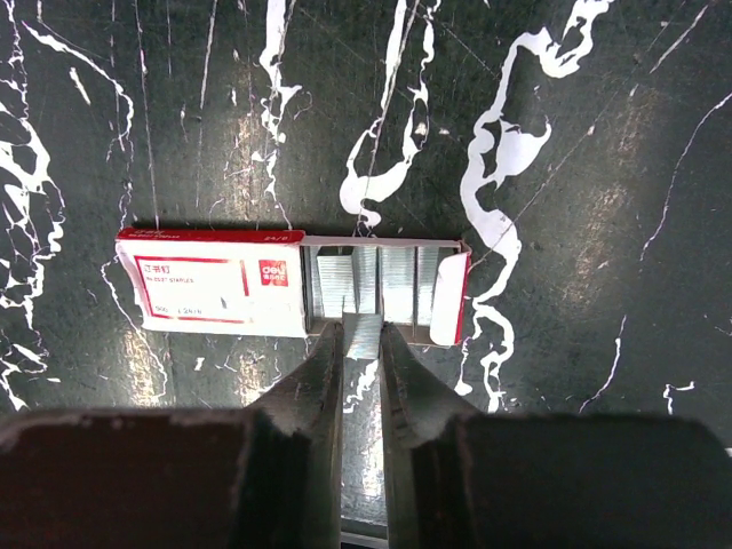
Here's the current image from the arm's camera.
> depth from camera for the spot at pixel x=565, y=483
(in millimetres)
31 millimetres.
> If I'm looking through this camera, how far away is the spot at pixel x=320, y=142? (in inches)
5.7 inches.
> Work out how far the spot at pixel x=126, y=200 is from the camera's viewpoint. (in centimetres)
16.2 centimetres.
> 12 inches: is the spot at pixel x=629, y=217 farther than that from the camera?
No.
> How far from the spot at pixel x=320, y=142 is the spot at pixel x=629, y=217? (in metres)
0.104 metres.
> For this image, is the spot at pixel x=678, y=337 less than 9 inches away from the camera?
Yes.
